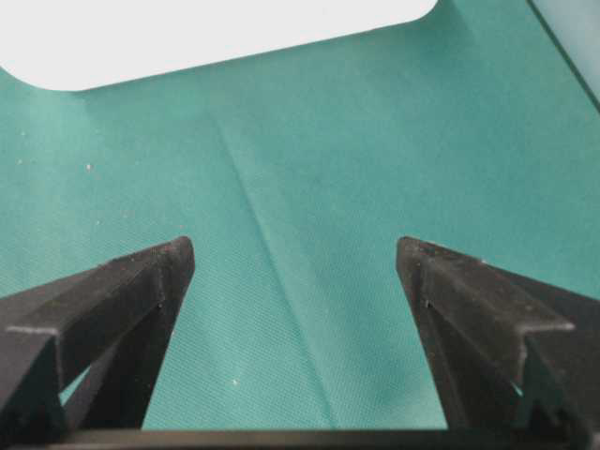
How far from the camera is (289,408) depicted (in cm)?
26.1

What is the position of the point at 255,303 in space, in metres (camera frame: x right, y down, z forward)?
(-0.018, 0.031, 0.276)

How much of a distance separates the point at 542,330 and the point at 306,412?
18.9 centimetres

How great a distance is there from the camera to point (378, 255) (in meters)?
0.299

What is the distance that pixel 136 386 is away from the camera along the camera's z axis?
0.423 ft

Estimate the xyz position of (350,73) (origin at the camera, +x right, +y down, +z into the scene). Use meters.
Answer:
(0.030, -0.089, 0.337)

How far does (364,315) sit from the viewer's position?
0.285 m

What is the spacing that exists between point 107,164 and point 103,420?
0.626 feet

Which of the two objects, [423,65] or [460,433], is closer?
[460,433]

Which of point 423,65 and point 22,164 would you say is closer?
point 22,164

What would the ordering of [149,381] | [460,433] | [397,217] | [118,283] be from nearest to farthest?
1. [460,433]
2. [118,283]
3. [149,381]
4. [397,217]

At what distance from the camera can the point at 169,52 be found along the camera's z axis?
0.266 m

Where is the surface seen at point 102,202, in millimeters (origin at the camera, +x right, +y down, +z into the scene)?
(-88, -15, 278)

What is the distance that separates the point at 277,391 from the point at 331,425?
2.7 centimetres

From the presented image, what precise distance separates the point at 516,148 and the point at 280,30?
0.497 feet

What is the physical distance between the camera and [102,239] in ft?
0.890

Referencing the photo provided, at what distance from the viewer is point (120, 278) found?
0.111m

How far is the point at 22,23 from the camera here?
0.850ft

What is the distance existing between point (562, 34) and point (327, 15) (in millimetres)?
181

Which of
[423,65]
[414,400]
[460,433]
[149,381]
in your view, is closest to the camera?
[460,433]

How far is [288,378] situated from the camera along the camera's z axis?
0.873 feet

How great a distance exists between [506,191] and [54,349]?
291 millimetres

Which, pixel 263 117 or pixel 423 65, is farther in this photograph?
pixel 423 65
